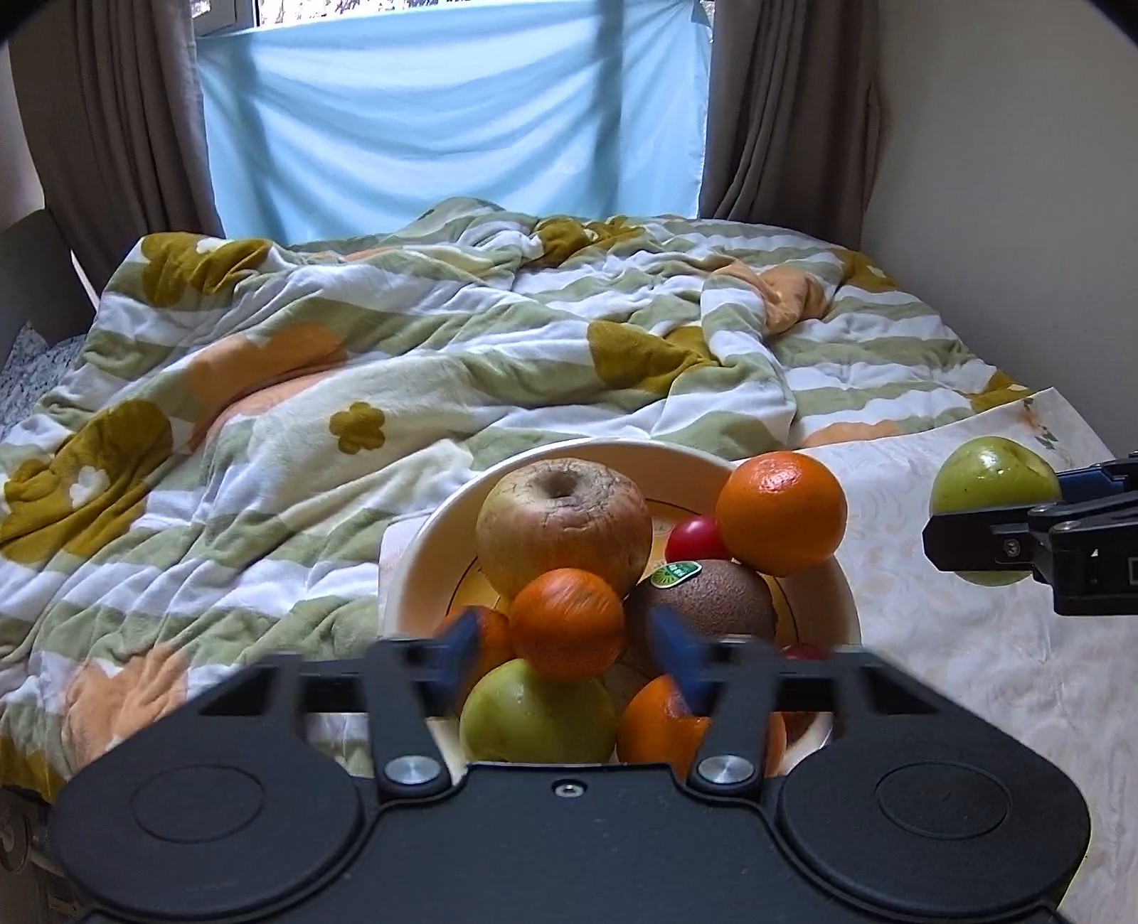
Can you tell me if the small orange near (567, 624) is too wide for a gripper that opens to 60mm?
no
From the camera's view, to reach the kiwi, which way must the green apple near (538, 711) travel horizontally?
right
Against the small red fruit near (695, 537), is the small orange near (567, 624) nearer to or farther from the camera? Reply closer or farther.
closer
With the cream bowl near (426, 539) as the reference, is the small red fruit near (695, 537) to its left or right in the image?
right
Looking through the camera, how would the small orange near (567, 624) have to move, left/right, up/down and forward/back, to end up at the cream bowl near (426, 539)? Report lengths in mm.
61mm left, 17mm up, 79mm forward
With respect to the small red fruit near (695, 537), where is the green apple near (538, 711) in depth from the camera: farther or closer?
closer
